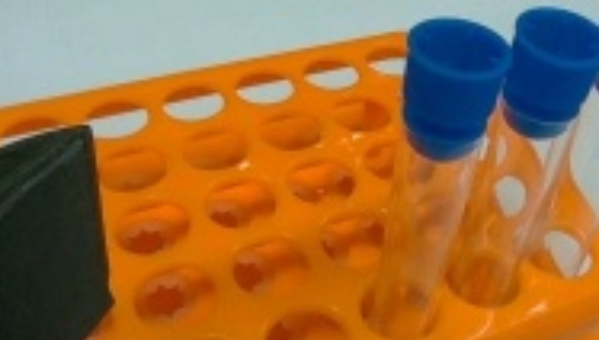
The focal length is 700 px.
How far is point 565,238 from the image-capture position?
0.510 feet

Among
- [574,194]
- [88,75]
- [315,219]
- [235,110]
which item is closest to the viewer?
[574,194]

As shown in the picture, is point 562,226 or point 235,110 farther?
point 235,110

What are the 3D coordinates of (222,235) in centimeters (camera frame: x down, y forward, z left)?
(1.6, 17.5, 1.8)

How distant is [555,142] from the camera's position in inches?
4.89

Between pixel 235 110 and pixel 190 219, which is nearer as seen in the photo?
pixel 190 219

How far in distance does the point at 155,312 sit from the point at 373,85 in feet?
0.327

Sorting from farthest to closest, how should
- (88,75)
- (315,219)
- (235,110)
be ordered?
(88,75) > (235,110) > (315,219)

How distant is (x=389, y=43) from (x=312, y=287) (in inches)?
4.25

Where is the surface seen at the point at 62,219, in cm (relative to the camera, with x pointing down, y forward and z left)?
(0.5, 8.2, 2.6)

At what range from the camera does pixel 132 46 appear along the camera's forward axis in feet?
1.052

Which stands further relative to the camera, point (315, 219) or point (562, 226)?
point (315, 219)

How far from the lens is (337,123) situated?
0.693 feet

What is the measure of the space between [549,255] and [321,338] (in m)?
0.056

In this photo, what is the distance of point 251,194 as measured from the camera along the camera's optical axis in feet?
0.619

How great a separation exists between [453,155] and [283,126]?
0.100m

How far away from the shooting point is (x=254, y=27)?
0.335 meters

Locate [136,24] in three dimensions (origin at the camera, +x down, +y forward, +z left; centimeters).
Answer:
(-6.9, 33.4, 7.6)

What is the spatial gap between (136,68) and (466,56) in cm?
22.3

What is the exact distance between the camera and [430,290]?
144mm

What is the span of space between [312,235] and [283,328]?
0.083 ft

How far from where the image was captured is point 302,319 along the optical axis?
160 millimetres

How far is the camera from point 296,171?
7.60 inches
